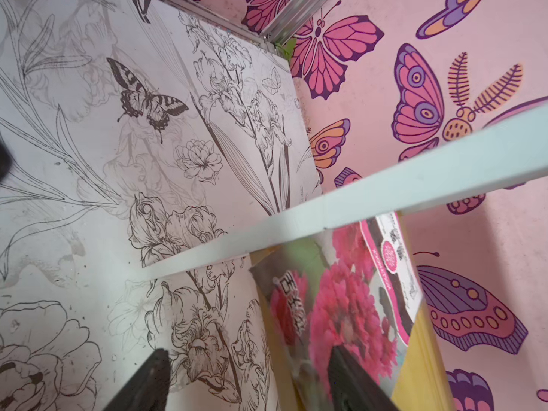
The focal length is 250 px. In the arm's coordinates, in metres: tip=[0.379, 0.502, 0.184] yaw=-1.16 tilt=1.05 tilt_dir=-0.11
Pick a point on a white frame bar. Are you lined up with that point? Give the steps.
White frame bar: at (539, 152)
Where the gripper would land if it went straight down: (123, 344)
Error right in the image ≈ 0.002 m
Error up in the image ≈ 0.042 m
Image right, in the arm's axes = (cos(yaw), sin(yaw)) = (cos(-1.16), sin(-1.16)) = (0.399, -0.917)
Image up, in the arm's axes = (-sin(yaw), cos(yaw)) = (0.917, 0.399)
Move = error right × image right + error up × image up = 0.002 × (0.399, -0.917) + 0.042 × (0.917, 0.399) = (0.039, 0.015) m
Goal = tip + move = (0.379, 0.502) + (0.039, 0.015) = (0.418, 0.517) m
Length of the move = √(0.039² + 0.015²) = 0.042 m
Lined up (within 0.02 m)? 0.042 ≥ 0.02, so no
